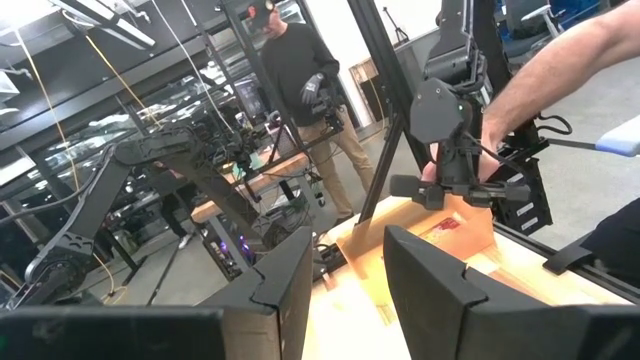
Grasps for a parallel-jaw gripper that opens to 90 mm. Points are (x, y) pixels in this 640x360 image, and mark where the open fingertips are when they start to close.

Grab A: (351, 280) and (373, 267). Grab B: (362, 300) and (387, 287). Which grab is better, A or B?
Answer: B

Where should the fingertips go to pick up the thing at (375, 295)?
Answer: [[361, 296], [383, 283]]

